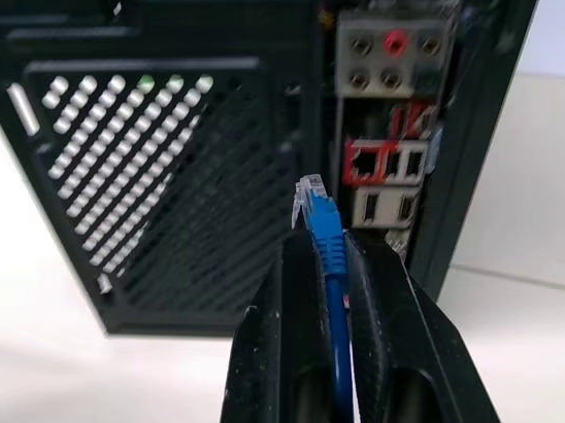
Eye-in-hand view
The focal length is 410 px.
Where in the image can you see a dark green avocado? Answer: not found
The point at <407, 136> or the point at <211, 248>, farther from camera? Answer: point at <211, 248>
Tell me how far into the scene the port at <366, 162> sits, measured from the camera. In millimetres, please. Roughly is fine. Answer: 173
